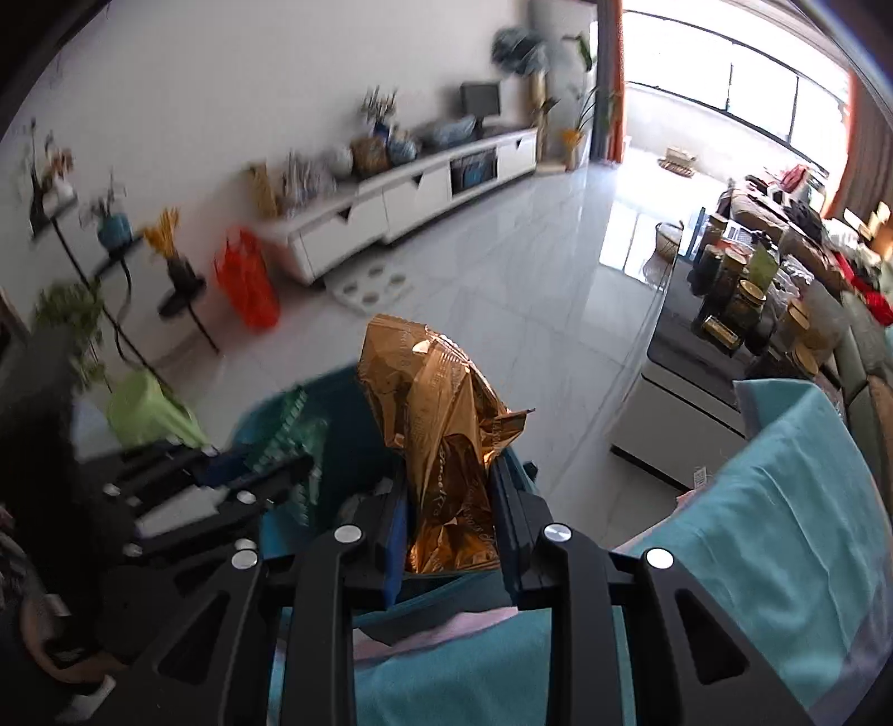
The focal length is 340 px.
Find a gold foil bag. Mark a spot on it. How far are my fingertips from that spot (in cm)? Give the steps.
Where the fingertips would meet: pixel (451, 481), depth ≈ 12.9 cm
Gold foil bag: pixel (435, 409), depth ≈ 10.6 cm
Ahead = object depth - fingertip depth = 10.6 - 12.9 = -2.3 cm
Right of the fingertips ≈ -0.5 cm
Down from the fingertips ≈ -3.0 cm
Straight-line distance = √(ahead² + right² + down²) = √((-2.3)² + (-0.5)² + (-3.0)²) = 3.8 cm
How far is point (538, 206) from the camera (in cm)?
191.8
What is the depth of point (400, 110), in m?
1.496
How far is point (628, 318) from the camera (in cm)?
126.6
